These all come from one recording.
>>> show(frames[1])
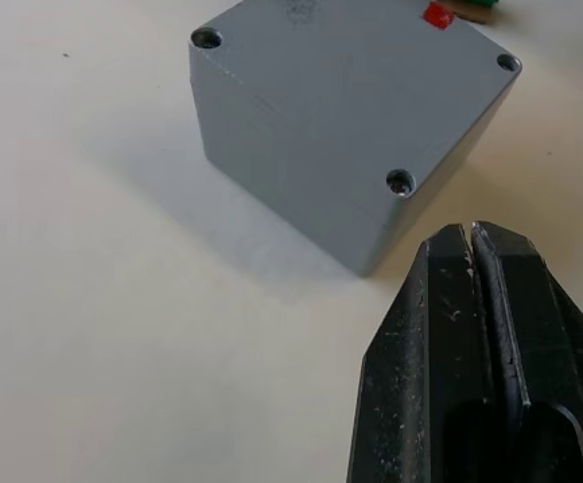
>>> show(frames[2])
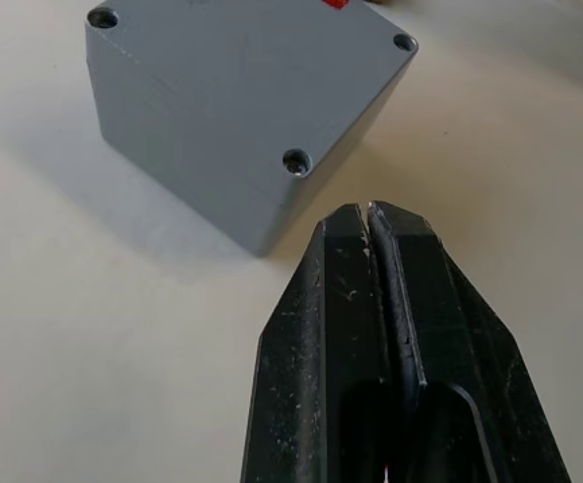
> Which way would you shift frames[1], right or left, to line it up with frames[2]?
left
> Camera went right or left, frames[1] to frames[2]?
right
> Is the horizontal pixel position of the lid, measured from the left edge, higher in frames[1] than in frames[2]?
yes
